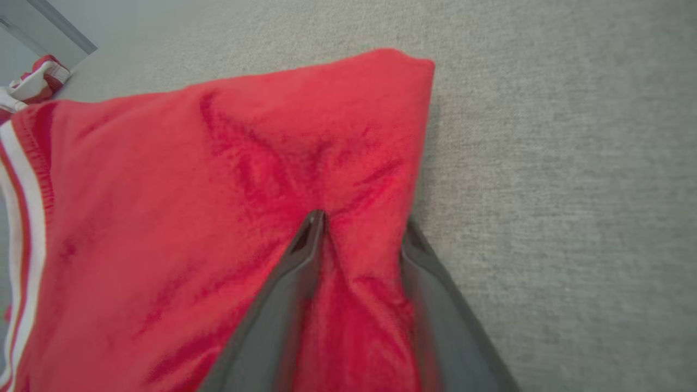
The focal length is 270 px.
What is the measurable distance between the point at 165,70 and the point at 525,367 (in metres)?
0.297

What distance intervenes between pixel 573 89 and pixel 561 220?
0.175 feet

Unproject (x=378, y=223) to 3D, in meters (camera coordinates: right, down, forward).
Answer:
(0.010, 0.010, 0.090)

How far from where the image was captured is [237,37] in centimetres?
20.6

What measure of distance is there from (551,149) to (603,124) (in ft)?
0.063

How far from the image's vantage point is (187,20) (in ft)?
0.923

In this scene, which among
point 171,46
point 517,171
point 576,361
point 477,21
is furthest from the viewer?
point 171,46

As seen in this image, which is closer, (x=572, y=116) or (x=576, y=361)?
(x=576, y=361)

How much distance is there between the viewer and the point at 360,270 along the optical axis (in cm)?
8.7

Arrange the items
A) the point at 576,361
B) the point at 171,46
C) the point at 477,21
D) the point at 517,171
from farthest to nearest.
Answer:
1. the point at 171,46
2. the point at 477,21
3. the point at 517,171
4. the point at 576,361

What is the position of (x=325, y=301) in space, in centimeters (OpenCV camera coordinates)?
(-0.7, 3.5, 8.9)

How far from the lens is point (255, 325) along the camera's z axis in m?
0.066

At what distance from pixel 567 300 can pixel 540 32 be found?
0.362ft

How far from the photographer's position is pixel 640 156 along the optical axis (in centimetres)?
8.0

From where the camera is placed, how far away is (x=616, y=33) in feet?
0.333

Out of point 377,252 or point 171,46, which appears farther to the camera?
point 171,46

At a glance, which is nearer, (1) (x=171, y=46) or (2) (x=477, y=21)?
(2) (x=477, y=21)

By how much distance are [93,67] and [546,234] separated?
49.7 centimetres

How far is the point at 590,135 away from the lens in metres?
0.087

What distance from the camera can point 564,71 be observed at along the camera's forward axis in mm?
101

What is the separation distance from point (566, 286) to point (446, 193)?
43 millimetres

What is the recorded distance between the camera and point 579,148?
87 millimetres

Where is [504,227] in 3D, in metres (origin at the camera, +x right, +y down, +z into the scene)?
(0.050, 0.010, 0.084)
